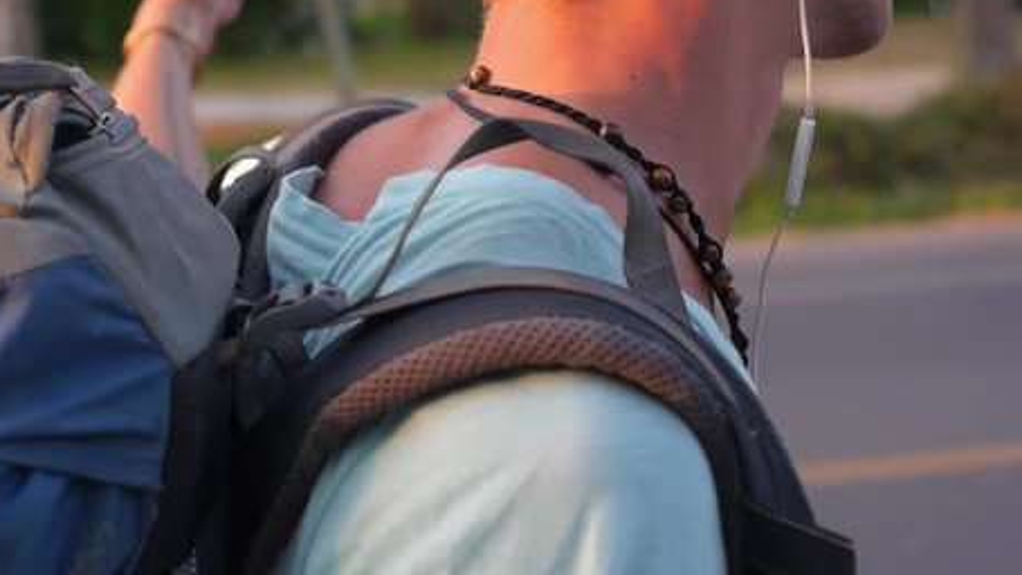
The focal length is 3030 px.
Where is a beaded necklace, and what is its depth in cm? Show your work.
Position in the image: (657, 185)
Endpoints: (479, 66), (746, 338)
Size in the image = sqrt((746 - 479)**2 + (338 - 66)**2) = 381 px
Physical size ~ 17.0 cm
Depth = focal length * physical size / size in the image = 3030 * 17.0 / 381 = 135.2 cm
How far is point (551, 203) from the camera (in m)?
1.224
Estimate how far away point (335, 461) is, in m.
1.197
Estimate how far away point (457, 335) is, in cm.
116.2
